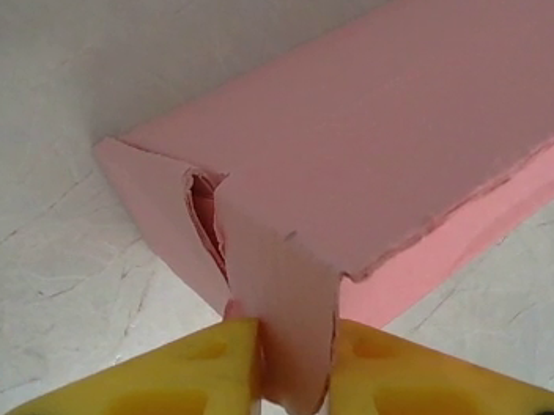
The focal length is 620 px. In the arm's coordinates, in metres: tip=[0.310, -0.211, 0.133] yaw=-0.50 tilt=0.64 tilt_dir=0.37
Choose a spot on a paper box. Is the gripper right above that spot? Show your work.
Paper box: pixel (318, 190)
Spot straight below the gripper: (289, 351)
Gap right in the picture ≈ 0.000 m
Gap up in the picture ≈ 0.025 m
Picture right, in the arm's axes = (cos(yaw), sin(yaw)) = (cos(-0.50), sin(-0.50)) = (0.878, -0.479)
Picture up, in the arm's axes = (-sin(yaw), cos(yaw)) = (0.479, 0.878)
Move = gap right × picture right + gap up × picture up = 0.000 × (0.878, -0.479) + 0.025 × (0.479, 0.878) = (0.012, 0.022) m
Target = tip + move = (0.310, -0.211) + (0.012, 0.022) = (0.322, -0.189) m
Length of the move = √(0.012² + 0.022²) = 0.025 m
Lined up (within 0.02 m)? 0.025 ≥ 0.02, so no
